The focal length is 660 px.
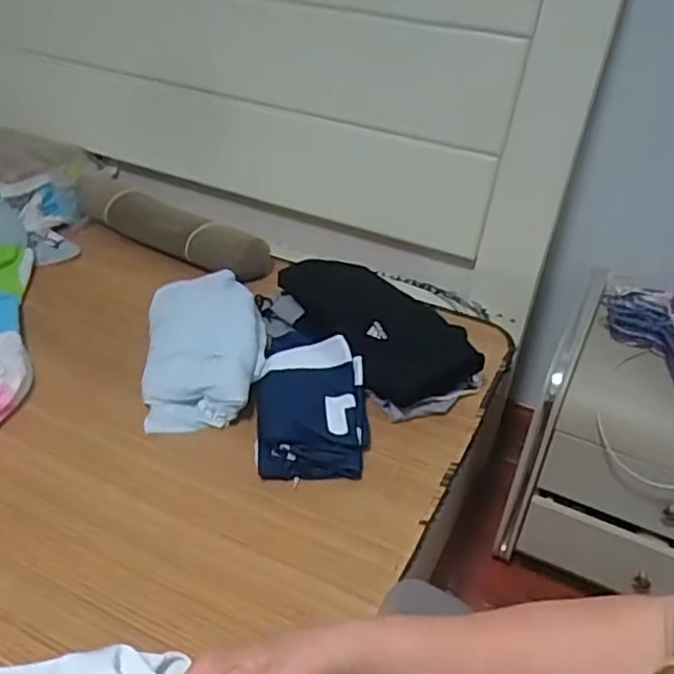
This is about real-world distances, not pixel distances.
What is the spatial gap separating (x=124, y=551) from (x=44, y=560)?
0.086 m

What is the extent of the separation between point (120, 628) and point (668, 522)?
2.718ft

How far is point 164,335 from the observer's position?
96.7 cm

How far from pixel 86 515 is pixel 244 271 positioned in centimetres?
58.1

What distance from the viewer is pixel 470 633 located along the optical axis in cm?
39.5

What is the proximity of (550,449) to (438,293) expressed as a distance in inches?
14.77

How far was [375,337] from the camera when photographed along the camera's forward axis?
3.367 ft

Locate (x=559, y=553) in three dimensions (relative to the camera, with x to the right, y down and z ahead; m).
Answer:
(0.384, 0.375, 1.133)

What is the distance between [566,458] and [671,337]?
0.891 feet

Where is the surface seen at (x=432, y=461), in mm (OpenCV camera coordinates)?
(132, 172, 909)

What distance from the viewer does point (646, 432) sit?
102.6cm

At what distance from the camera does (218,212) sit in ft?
4.703

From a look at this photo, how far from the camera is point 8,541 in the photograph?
0.753 metres

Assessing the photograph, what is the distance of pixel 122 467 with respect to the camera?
34.12 inches

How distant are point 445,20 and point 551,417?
0.690 m

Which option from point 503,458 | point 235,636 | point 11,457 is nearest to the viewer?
point 235,636

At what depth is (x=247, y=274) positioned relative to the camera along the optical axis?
4.096 ft

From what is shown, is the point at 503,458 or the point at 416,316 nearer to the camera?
the point at 416,316

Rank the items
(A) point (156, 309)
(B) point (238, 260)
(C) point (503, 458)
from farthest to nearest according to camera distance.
(C) point (503, 458)
(B) point (238, 260)
(A) point (156, 309)

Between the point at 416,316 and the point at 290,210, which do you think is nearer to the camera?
the point at 416,316

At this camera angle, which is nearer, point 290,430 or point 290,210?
point 290,430

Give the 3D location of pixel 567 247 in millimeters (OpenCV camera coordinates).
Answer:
(497, -194, 1414)

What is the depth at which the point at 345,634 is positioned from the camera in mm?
392
